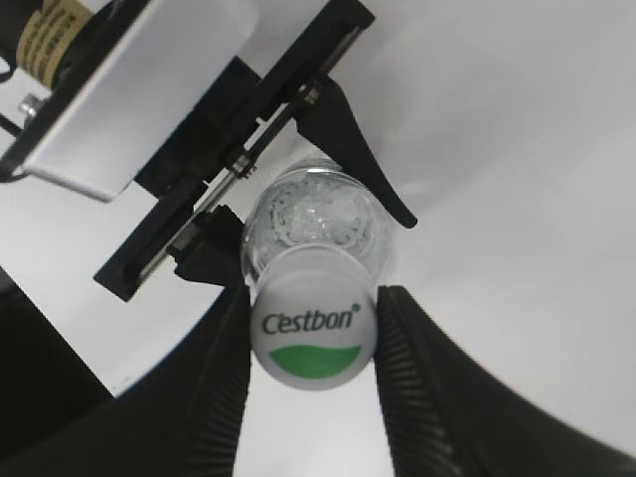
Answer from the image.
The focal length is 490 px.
- point-to-point distance the cap at column 313, row 331–point column 130, row 363: 25.0 cm
- camera-to-cap at column 313, row 331 distance: 11.3 cm
- sensor-to-point column 609, row 94 distance: 26.1 cm
